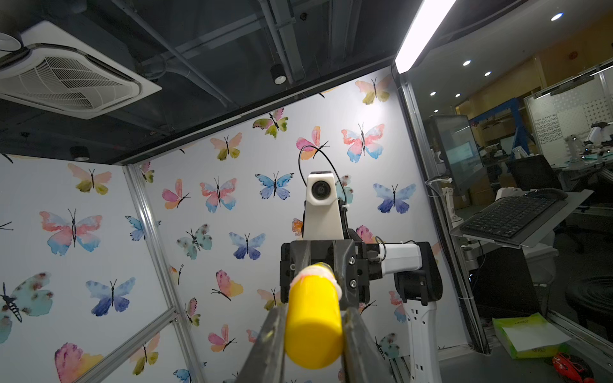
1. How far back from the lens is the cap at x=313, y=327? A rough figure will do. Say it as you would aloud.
Eight centimetres
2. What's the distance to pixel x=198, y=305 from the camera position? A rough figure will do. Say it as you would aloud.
Eighty-three centimetres
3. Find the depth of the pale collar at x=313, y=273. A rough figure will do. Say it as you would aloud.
Ten centimetres
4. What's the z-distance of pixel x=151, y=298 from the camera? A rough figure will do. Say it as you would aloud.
Seventy-seven centimetres
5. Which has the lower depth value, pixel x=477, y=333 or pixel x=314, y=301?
Pixel x=314, y=301
